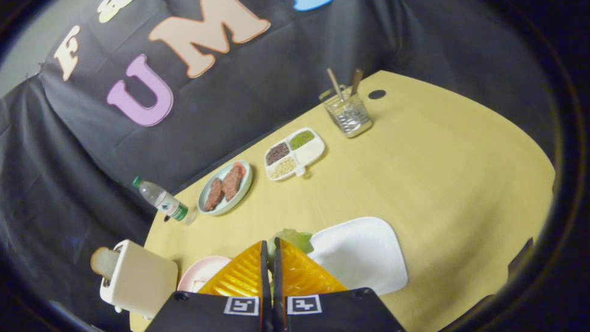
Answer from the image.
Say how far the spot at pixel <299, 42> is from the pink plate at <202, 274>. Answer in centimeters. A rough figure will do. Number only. 85
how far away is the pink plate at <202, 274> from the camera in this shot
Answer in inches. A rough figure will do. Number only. 12
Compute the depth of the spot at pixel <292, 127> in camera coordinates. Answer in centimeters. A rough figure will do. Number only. 67
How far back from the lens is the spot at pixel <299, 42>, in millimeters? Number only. 592
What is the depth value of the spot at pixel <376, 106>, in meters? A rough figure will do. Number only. 0.49
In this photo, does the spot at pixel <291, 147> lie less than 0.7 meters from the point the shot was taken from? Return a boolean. True
